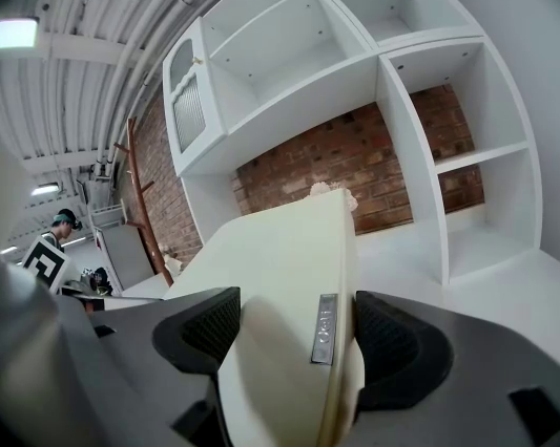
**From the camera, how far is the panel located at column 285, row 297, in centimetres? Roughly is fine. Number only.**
9

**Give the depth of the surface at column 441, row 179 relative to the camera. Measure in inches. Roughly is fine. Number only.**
15

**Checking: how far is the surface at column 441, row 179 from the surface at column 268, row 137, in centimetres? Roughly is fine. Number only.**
62

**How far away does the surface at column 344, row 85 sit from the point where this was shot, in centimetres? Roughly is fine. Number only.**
28

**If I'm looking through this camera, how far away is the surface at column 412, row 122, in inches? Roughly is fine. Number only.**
8

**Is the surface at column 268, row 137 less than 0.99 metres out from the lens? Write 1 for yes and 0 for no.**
1

